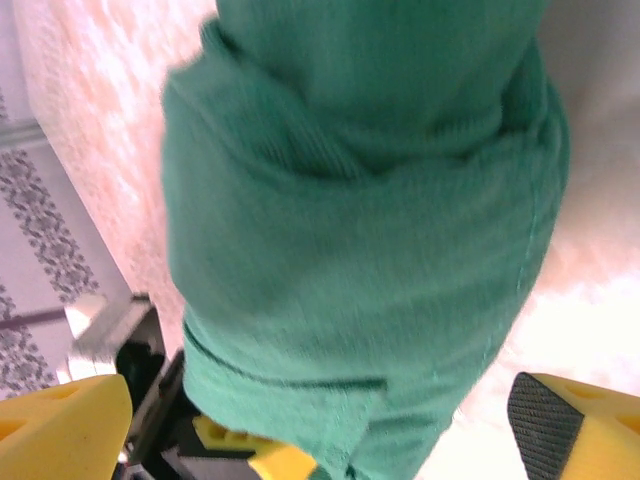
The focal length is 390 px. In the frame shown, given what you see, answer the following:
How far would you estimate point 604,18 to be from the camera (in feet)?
0.344

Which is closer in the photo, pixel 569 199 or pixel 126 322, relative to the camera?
pixel 569 199

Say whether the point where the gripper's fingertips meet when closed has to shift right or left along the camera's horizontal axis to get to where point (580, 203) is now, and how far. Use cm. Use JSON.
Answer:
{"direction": "right", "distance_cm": 8.4}

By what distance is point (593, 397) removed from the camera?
0.076 meters

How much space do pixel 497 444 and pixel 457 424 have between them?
0.073ft

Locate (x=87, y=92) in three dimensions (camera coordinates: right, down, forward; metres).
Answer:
(-0.268, -0.175, 0.449)

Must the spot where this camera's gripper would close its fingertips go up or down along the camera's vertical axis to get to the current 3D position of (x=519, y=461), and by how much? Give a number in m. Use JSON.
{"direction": "down", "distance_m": 0.072}

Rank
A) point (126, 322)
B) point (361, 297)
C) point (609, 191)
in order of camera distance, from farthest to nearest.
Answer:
1. point (126, 322)
2. point (609, 191)
3. point (361, 297)

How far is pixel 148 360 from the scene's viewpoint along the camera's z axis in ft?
0.675

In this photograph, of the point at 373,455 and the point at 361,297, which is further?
the point at 373,455

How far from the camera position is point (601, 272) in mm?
131

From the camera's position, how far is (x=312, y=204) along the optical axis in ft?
0.278

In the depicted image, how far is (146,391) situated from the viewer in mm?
207

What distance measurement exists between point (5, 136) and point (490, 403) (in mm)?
933

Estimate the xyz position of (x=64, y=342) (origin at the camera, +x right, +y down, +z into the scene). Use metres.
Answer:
(-0.469, 0.180, 0.715)

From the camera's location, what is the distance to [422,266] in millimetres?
91

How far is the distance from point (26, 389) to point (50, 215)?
32.2 cm

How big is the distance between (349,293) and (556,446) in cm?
5.2

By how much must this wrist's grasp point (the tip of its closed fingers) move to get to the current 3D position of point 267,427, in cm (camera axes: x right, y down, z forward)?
(-1.9, 2.9, 4.3)

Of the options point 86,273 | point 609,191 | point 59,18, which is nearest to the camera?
point 609,191

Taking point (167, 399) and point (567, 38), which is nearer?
point (567, 38)

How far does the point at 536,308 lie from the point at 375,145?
11.2 cm

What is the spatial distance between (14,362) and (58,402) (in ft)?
2.564

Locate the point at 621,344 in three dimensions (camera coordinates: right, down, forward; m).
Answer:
(0.105, 0.035, 0.135)

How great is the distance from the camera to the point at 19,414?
0.071 meters

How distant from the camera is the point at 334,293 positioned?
0.308ft

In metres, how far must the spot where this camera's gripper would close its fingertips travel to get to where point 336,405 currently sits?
0.029
